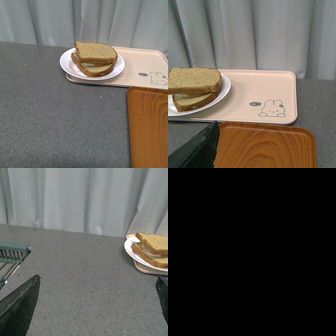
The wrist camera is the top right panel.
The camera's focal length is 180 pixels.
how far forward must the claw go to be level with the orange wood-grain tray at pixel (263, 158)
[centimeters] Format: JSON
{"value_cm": 15.1}
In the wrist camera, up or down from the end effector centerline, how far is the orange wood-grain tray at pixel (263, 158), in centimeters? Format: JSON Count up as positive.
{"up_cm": -22.6}
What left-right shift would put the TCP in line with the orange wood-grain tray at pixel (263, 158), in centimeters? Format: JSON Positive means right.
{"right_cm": -3.0}
